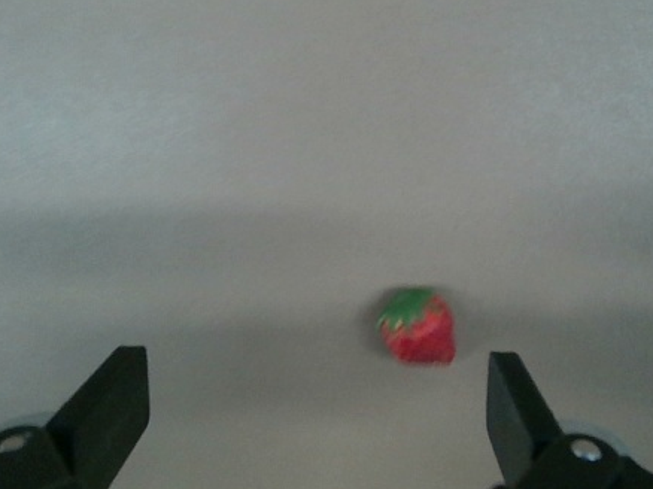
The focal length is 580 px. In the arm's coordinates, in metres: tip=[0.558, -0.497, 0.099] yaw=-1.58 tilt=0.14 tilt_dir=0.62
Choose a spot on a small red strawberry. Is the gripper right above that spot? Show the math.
Small red strawberry: at (415, 324)
Going straight down, the gripper lands at: (351, 307)
Offset right in the picture ≈ 0.028 m
Offset up in the picture ≈ -0.002 m
Picture right, in the arm's axes = (cos(yaw), sin(yaw)) = (cos(-1.58), sin(-1.58)) = (-0.009, -1.000)
Picture up, in the arm's axes = (-sin(yaw), cos(yaw)) = (1.000, -0.009)
Move = offset right × picture right + offset up × picture up = 0.028 × (-0.009, -1.000) + (-0.002) × (1.000, -0.009) = (-0.002, -0.028) m
New position = tip + move = (0.558, -0.497) + (-0.002, -0.028) = (0.556, -0.525) m
Length of the move = √((-0.002)² + (-0.028)²) = 0.028 m
Lined up (within 0.02 m)? 0.028 ≥ 0.02, so no
